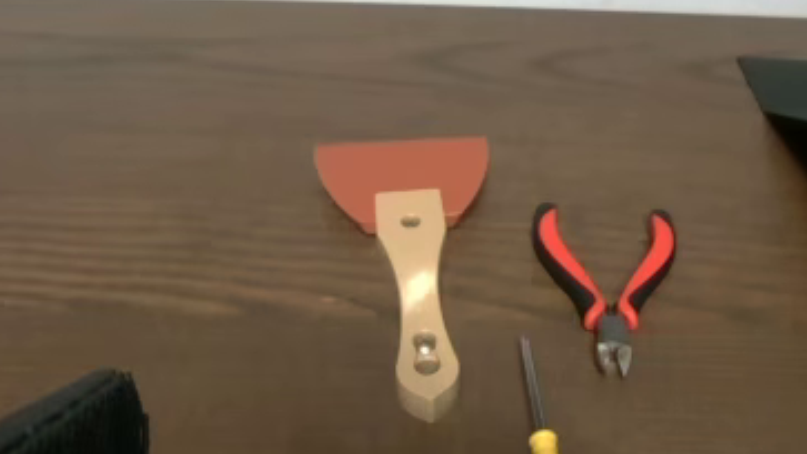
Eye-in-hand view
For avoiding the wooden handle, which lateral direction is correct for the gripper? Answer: right
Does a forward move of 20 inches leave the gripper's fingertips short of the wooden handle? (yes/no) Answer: no
